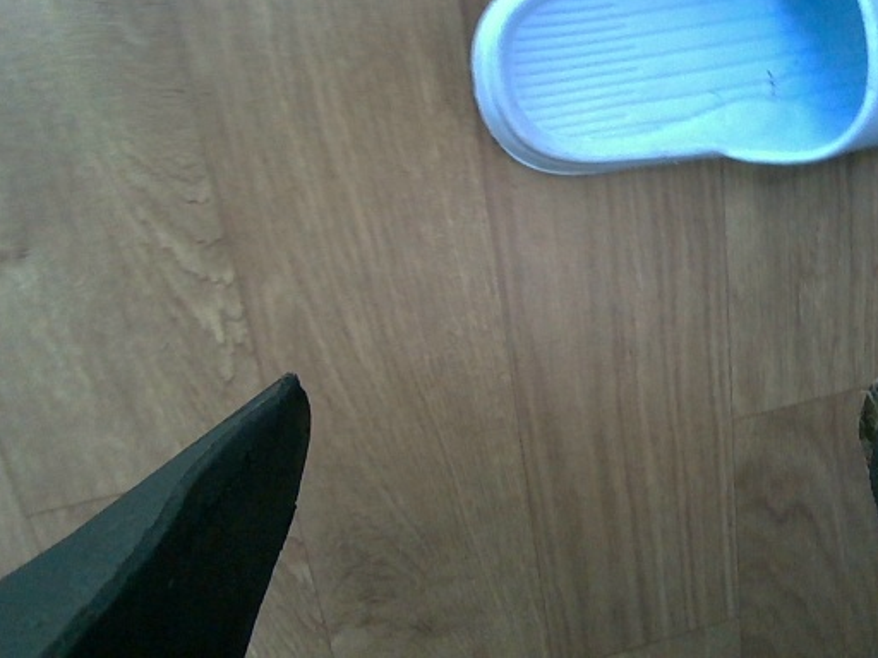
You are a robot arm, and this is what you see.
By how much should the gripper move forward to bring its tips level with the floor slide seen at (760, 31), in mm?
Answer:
210
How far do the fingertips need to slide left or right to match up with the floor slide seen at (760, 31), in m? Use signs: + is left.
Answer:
-0.090
